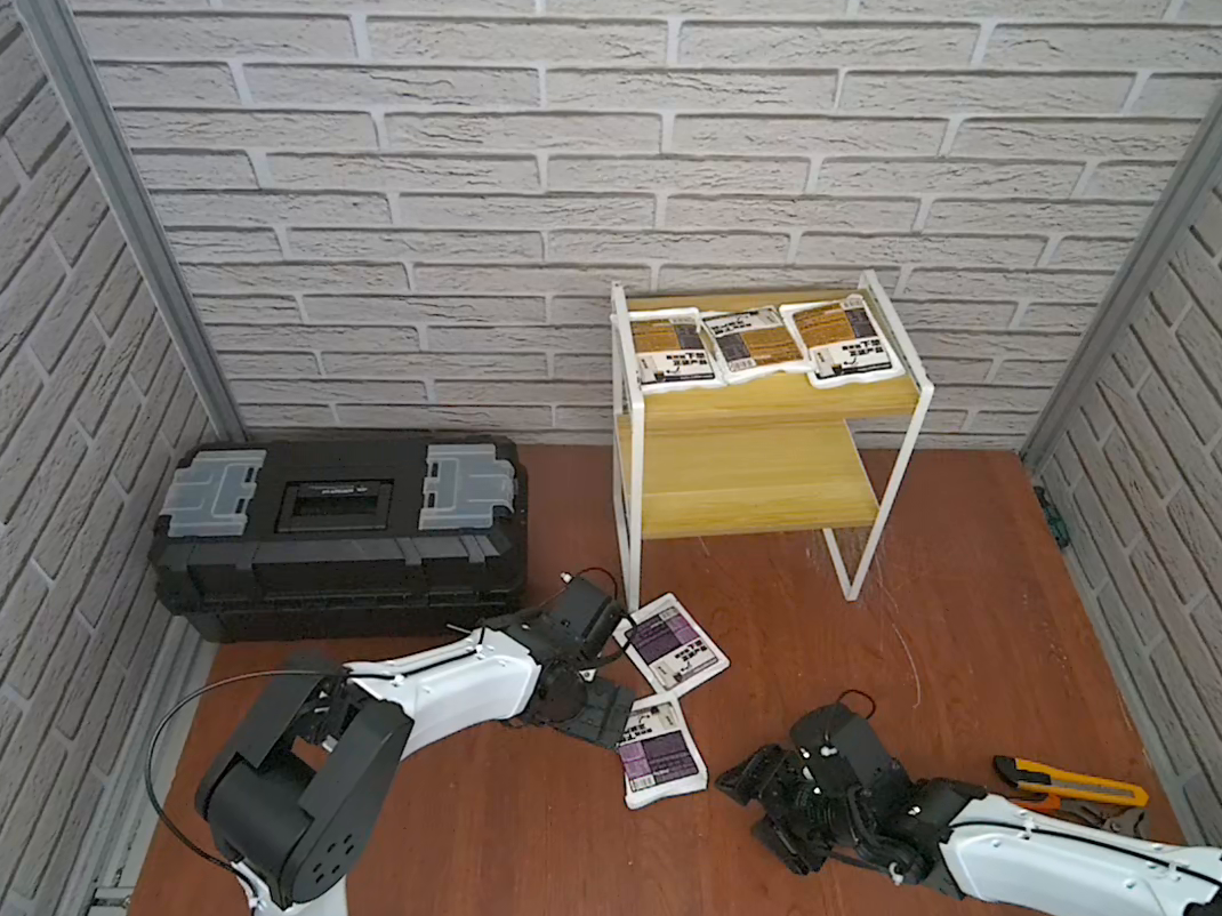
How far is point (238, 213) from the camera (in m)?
0.975
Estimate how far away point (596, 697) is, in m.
0.859
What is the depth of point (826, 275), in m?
1.046
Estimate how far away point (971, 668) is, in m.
1.017
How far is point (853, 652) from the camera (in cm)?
102.2
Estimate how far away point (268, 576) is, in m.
0.917
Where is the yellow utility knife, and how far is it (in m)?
(1019, 772), 0.907 m
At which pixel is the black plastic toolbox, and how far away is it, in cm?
(255, 537), 90.4 cm
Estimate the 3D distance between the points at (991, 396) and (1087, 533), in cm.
23.2
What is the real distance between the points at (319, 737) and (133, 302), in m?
0.711
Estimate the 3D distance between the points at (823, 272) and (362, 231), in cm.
57.2
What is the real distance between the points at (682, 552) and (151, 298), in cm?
74.4
